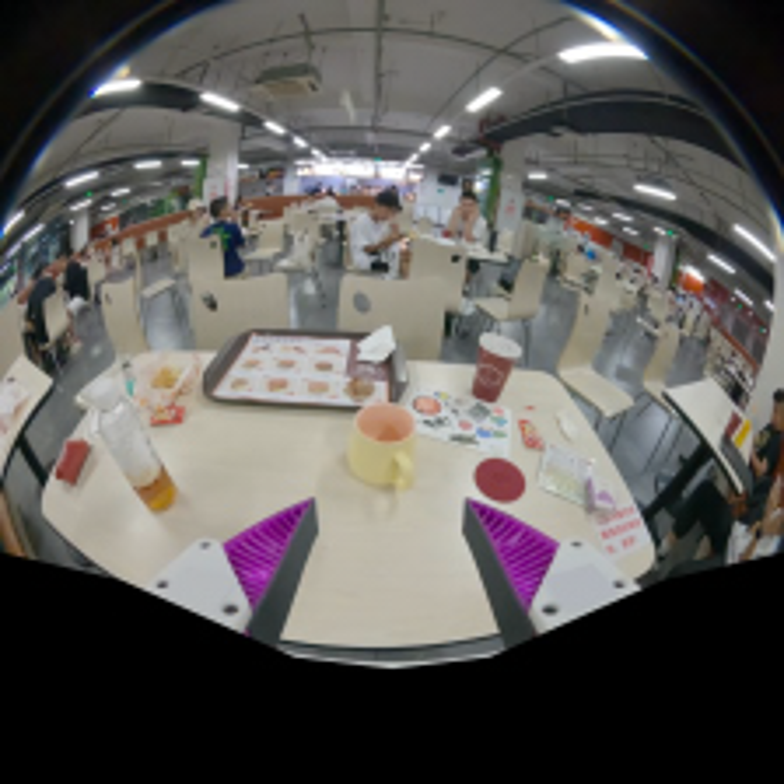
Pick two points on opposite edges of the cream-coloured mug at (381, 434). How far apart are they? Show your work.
Actual size: about 11.7 cm
Endpoints: (381, 404), (381, 484)
Size in the image = 484 - 404 = 80 px
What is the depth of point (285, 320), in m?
0.91
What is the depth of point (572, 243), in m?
5.15
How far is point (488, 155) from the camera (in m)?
5.32
